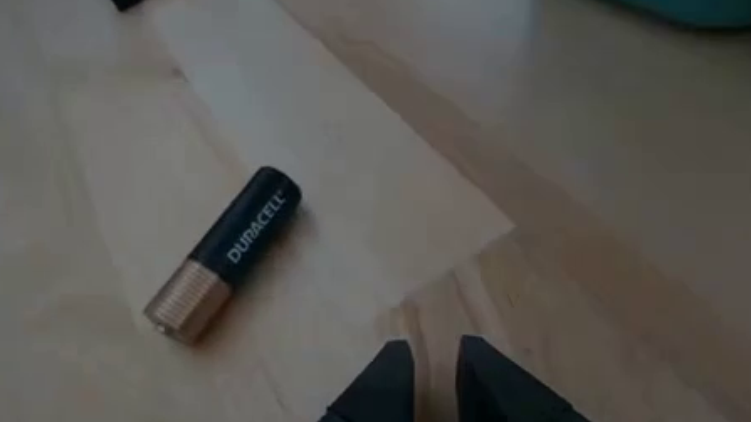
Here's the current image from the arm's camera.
Operator: Would a rightward sideways sweep of the gripper, in the camera's view, be the direction that could clip the battery at (217, 266)?
Robot: No
Operator: Is a small leftward camera yaw a good way to centre the battery at (217, 266)?
Robot: Yes
